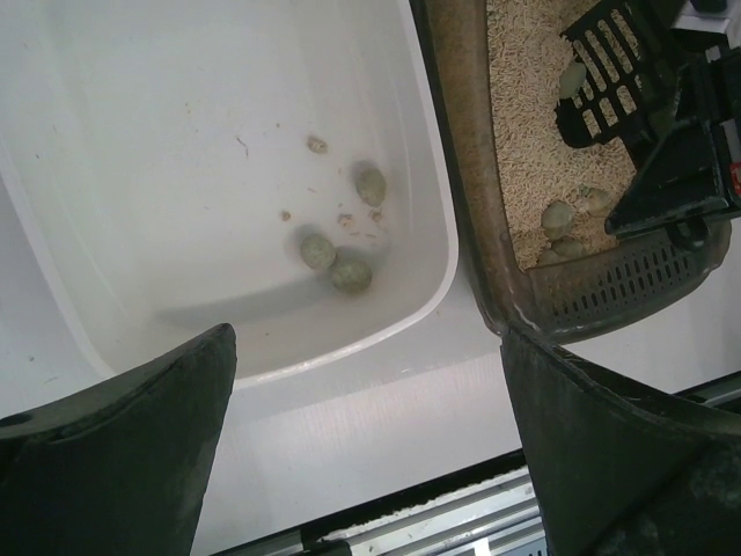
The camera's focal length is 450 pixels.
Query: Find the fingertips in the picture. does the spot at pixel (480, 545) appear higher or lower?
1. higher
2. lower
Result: 2. lower
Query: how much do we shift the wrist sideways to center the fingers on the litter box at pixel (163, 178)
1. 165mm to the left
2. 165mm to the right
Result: 1. 165mm to the left
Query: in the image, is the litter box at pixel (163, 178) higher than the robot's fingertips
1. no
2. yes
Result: 2. yes
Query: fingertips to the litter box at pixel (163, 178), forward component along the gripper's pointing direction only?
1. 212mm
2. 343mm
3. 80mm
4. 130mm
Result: 1. 212mm
